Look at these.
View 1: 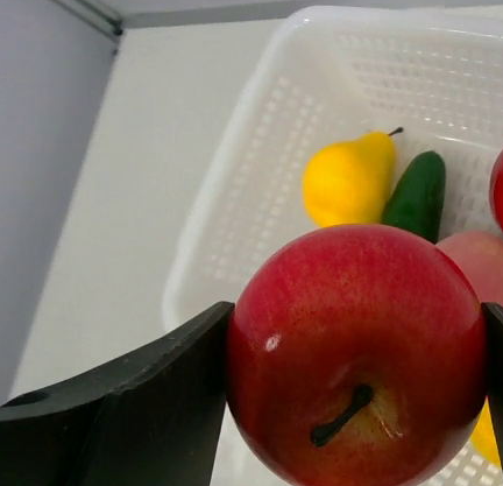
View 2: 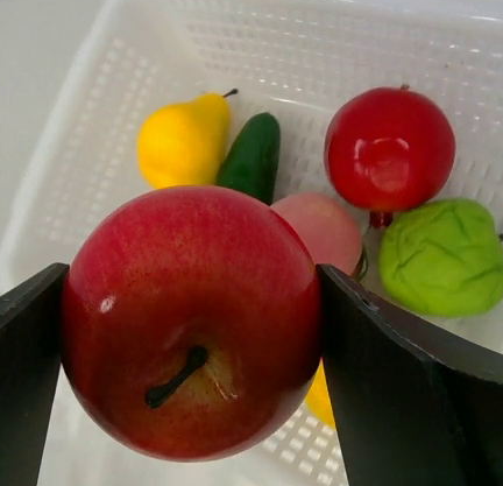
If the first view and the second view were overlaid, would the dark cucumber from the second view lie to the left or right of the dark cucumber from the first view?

left

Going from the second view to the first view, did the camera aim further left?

yes

